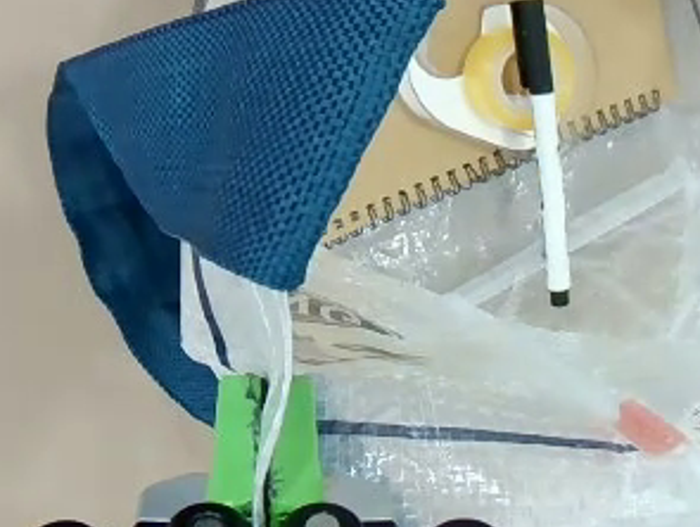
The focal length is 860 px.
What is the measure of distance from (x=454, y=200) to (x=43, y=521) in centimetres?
24.5

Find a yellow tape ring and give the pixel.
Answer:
(499, 81)

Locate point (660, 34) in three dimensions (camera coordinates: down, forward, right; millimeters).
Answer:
(-110, 399, 157)

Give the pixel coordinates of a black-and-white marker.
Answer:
(549, 157)

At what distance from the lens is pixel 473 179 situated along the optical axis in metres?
0.39

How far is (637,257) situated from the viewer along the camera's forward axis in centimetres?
40.4

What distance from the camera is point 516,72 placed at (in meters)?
0.37

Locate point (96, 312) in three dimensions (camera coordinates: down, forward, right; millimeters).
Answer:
(23, 366, -111)

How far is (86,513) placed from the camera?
0.38m

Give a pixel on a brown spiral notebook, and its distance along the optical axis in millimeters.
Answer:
(592, 24), 387 millimeters

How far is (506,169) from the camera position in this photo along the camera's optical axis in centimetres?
39.5

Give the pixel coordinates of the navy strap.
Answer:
(228, 145)

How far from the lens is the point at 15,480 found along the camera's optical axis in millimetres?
371

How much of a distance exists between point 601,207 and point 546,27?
9.7 centimetres

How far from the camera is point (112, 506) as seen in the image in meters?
0.39

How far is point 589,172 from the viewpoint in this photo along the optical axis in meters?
0.40
